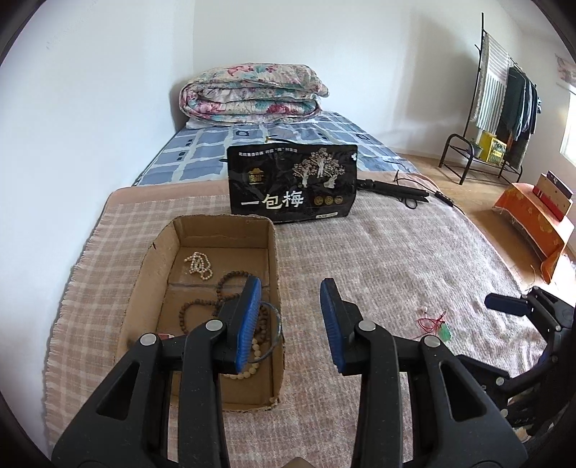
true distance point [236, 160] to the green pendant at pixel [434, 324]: 40.4 centimetres
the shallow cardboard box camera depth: 32.8 centimetres
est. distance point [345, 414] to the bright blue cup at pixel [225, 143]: no bright blue cup visible
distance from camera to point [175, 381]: 18.7 centimetres
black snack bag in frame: YES
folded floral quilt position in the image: [252, 94]
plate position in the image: not found
